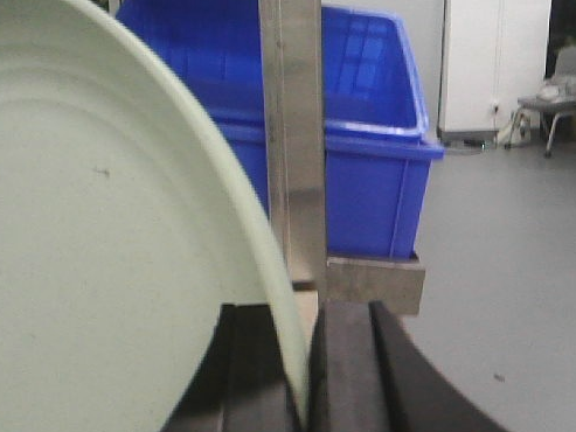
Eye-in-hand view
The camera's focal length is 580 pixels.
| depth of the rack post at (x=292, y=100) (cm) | 60.3 |
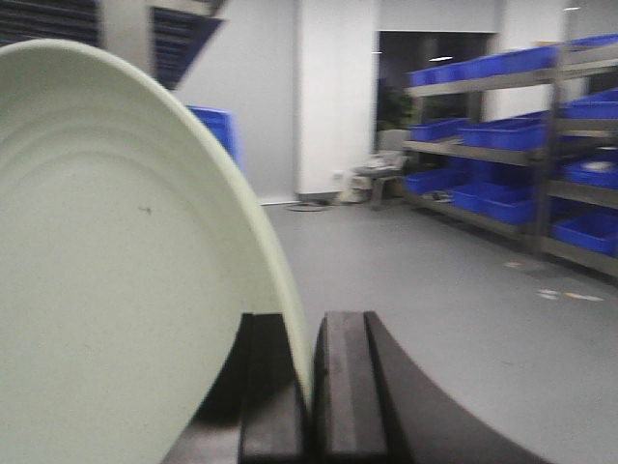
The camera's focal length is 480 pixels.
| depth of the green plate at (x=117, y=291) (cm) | 15.7 |
